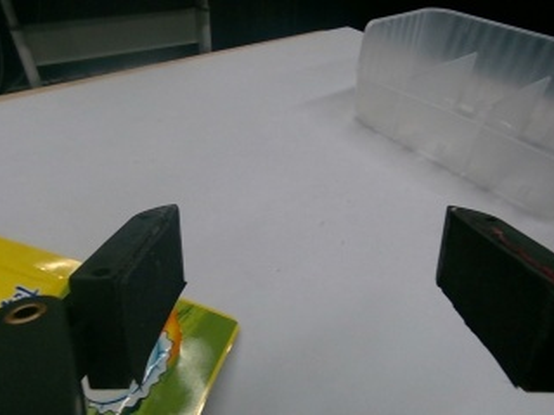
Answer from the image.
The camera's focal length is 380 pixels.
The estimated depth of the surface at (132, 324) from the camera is 69mm.
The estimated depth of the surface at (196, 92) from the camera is 421mm.
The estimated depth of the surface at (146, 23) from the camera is 1588mm.
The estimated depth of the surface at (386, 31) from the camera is 375mm.
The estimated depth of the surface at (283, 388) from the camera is 185mm.
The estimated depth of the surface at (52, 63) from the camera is 1483mm.
